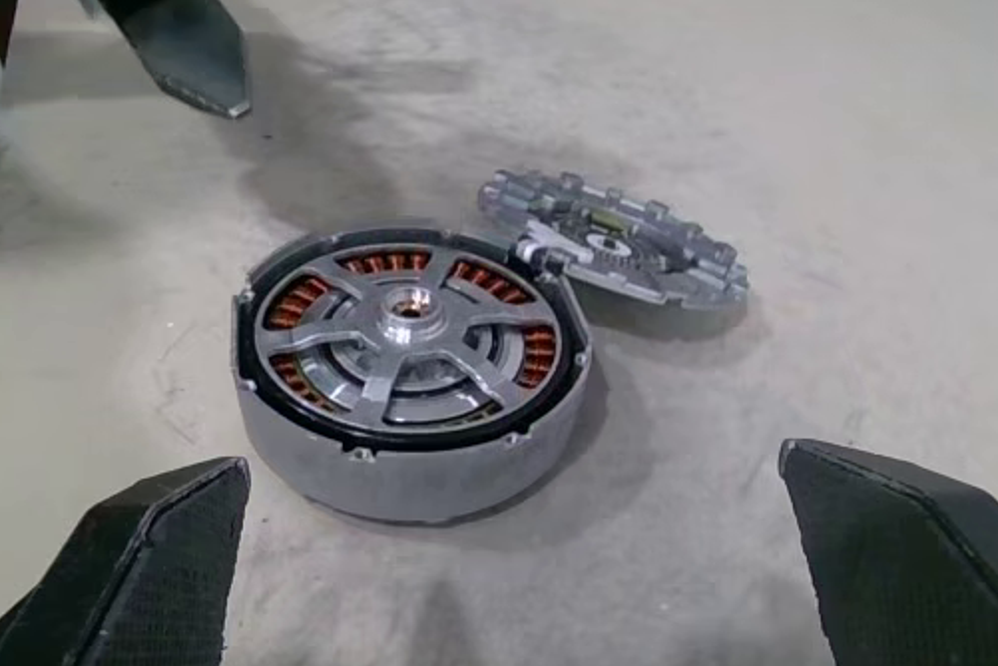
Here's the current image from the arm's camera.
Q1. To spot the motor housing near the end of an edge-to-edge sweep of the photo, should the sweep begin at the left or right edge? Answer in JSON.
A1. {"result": "right"}

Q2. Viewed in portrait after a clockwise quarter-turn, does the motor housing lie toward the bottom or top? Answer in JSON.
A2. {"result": "top"}

